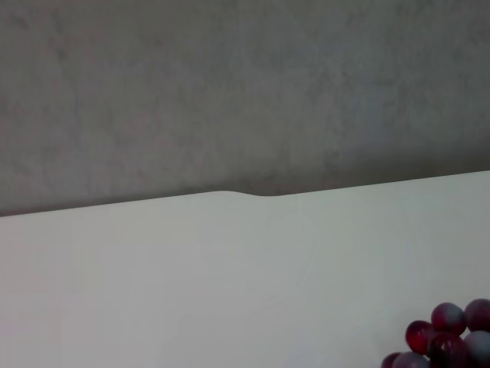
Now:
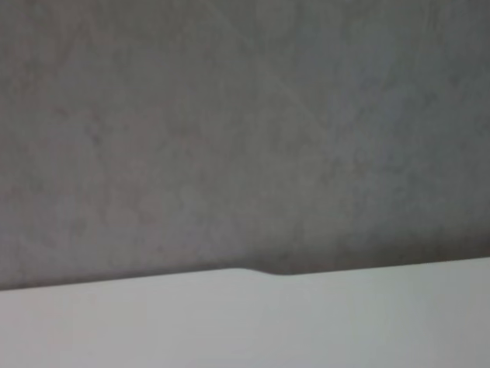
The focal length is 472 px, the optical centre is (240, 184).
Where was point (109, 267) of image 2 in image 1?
[88, 193]
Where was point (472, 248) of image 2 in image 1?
[461, 164]
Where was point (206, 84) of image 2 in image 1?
out of view
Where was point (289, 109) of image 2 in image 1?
[273, 16]
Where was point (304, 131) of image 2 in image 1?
[290, 41]
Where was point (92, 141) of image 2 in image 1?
[58, 56]
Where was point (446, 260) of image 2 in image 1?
[434, 176]
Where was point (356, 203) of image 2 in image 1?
[344, 120]
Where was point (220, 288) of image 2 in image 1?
[204, 210]
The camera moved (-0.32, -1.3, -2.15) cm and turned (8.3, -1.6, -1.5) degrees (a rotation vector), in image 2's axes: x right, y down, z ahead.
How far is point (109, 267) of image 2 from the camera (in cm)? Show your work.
Same point in image 1: (88, 193)
Lens distortion: small
Corrected for the turn = (88, 193) rotated by (-8.3, 1.6, 1.5) degrees = (100, 258)
Parallax in x = 100 − 109 = -9 px, too small to triangulate
Depth ≈ 51.2 cm
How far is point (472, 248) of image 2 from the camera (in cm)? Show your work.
Same point in image 1: (461, 164)
Lens distortion: small
Corrected for the turn = (461, 164) rotated by (-8.3, 1.6, 1.5) degrees = (478, 239)
Parallax in y = 239 − 248 = -9 px, too small to triangulate
Depth ≈ 55.7 cm
